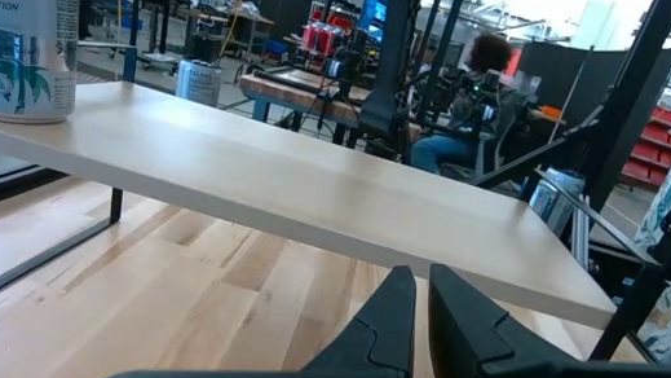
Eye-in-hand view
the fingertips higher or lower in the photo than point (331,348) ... Higher.
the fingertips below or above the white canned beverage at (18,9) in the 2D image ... Below.
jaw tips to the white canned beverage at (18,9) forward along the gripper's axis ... 13 cm.
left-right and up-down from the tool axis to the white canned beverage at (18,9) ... 19 cm to the left / 8 cm up.
